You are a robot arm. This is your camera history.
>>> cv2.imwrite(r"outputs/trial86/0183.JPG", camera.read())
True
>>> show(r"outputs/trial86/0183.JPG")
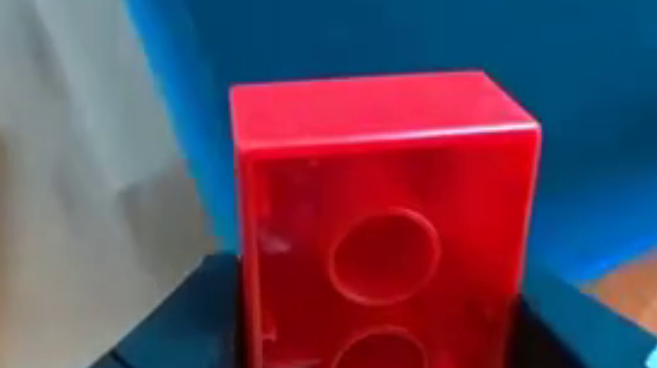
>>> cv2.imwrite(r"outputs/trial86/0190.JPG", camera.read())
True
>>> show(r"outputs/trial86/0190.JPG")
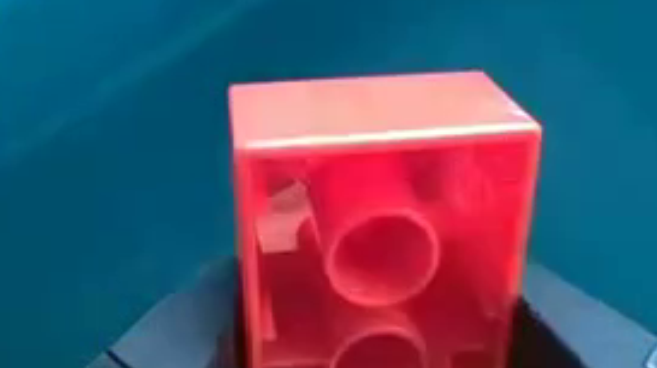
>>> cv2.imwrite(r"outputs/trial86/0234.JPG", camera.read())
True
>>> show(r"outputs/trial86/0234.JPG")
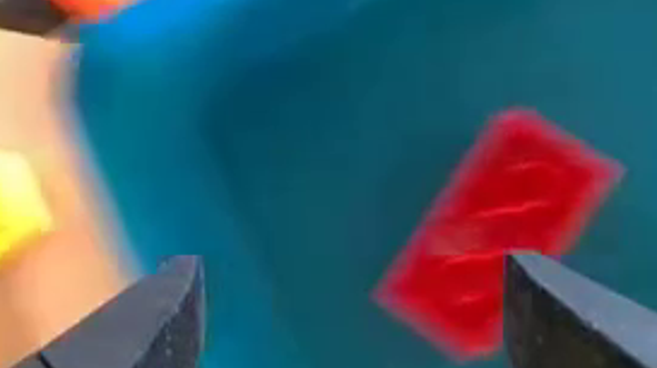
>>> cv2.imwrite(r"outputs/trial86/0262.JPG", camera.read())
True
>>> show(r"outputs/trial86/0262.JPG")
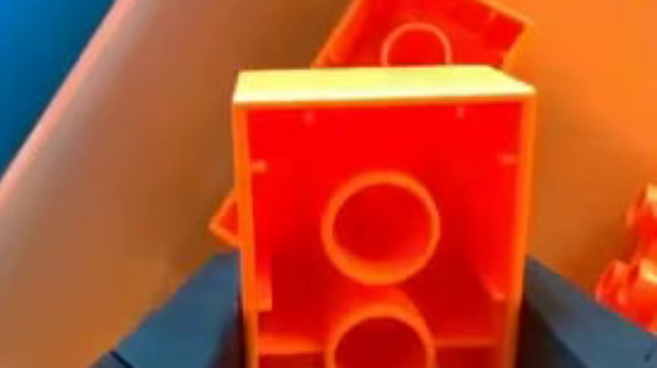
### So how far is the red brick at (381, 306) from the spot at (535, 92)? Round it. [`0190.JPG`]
approx. 10 centimeters

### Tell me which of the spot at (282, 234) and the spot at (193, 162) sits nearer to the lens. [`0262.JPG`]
the spot at (282, 234)

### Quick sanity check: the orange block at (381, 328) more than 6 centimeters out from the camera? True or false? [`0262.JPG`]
true

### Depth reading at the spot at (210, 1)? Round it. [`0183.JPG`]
approx. 21 centimeters

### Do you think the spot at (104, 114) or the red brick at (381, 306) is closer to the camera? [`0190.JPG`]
the red brick at (381, 306)

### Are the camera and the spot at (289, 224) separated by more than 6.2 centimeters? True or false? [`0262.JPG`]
true

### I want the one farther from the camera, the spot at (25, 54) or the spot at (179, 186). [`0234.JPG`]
the spot at (25, 54)

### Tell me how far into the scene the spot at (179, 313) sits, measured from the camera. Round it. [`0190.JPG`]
approx. 8 centimeters

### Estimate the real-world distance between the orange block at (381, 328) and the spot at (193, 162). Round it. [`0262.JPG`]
approx. 9 centimeters

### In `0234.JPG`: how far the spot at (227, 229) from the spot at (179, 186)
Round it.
approx. 3 centimeters

